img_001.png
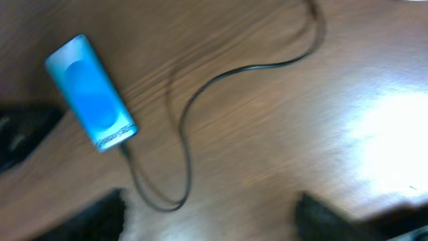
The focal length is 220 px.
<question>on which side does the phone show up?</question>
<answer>left</answer>
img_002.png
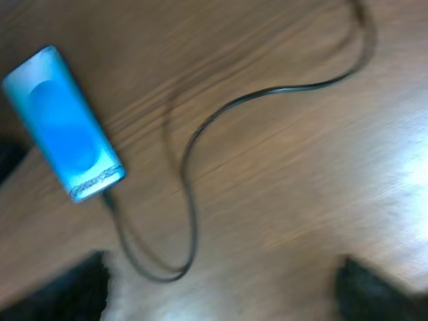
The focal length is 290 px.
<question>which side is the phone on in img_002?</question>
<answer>left</answer>
